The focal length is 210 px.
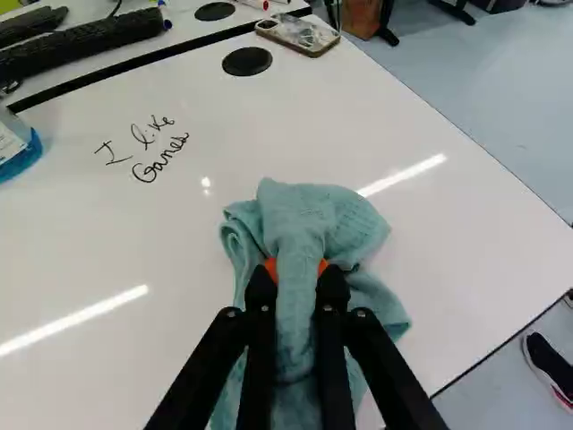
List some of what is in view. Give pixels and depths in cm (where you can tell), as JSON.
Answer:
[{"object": "green towel", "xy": [344, 216]}, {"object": "white desk", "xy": [465, 261], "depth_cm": 20.5}]

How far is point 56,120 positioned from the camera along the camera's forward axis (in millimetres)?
326

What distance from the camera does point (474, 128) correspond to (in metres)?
1.348

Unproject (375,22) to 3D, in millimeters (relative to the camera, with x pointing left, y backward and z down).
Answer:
(-681, -1760, -1676)

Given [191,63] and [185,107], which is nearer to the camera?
[185,107]

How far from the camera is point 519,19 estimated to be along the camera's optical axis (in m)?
1.975

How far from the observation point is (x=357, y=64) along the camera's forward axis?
356 mm

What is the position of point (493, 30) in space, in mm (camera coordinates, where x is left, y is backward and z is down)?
(-1833, -1864, -1763)

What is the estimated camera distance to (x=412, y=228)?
0.730 ft

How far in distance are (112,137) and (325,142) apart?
0.994 ft

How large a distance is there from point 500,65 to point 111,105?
8.350ft

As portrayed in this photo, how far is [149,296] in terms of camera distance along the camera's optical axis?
0.658ft

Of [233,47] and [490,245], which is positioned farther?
[233,47]

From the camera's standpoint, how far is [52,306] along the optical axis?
197 mm

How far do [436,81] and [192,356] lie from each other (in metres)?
2.141

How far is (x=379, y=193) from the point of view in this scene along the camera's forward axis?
0.798 feet

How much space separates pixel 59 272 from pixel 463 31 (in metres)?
2.991

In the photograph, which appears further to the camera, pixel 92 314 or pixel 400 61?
pixel 400 61
